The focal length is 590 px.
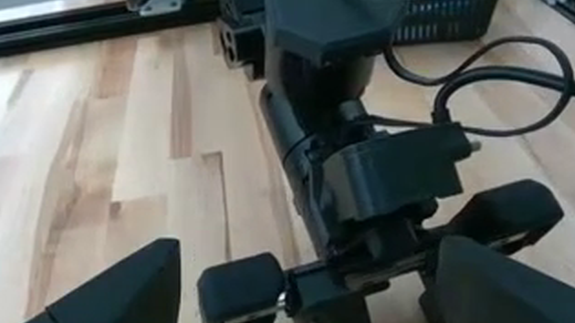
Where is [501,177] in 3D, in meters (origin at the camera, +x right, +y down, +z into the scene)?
(0.148, 0.011, 0.419)

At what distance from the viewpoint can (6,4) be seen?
128.36 inches

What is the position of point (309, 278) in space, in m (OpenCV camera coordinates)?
(0.009, 0.053, 0.269)

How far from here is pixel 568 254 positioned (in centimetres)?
35.4

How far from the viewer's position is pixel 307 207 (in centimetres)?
28.3

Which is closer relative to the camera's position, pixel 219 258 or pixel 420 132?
pixel 420 132

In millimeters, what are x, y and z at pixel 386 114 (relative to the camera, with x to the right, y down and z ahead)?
(82, -40, 501)

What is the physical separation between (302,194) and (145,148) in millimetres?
249

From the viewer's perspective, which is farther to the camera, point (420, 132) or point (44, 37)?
point (44, 37)

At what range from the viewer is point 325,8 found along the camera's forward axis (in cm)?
25.1

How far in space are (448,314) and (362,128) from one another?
6.92 inches

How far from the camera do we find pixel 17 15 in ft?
2.493

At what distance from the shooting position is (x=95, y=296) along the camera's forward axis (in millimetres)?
78

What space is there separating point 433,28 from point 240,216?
0.975 feet

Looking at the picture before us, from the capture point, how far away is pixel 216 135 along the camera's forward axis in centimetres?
50.1

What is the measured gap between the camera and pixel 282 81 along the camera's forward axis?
28.5cm

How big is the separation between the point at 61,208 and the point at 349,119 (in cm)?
26.5

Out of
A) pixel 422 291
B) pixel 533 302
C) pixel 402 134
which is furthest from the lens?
pixel 422 291

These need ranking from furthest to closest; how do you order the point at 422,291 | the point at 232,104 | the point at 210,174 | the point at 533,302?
the point at 232,104, the point at 210,174, the point at 422,291, the point at 533,302

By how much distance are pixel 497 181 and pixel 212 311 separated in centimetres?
24.3

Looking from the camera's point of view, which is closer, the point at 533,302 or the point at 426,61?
the point at 533,302

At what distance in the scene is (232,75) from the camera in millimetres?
586

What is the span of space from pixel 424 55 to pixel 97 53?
1.181ft
